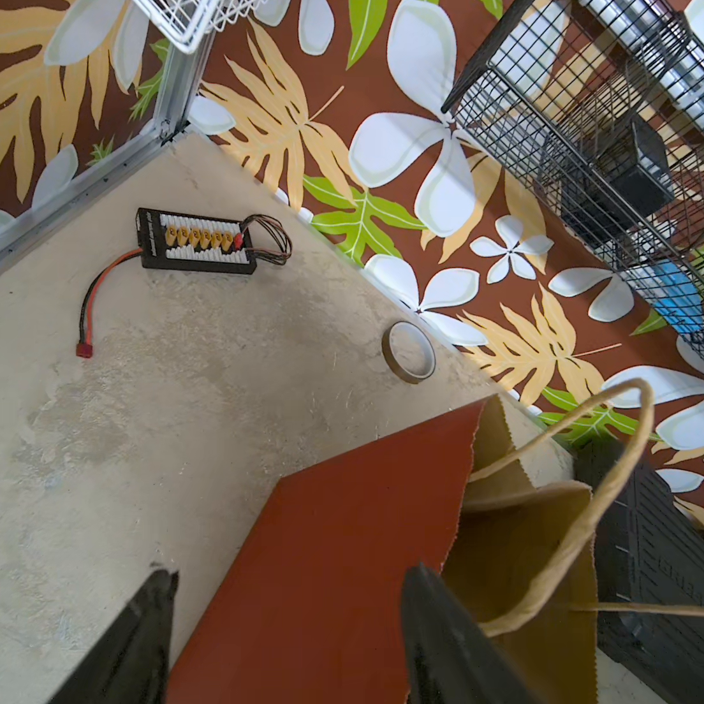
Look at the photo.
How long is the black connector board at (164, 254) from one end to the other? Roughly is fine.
14 centimeters

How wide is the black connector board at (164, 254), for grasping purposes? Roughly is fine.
7 centimeters

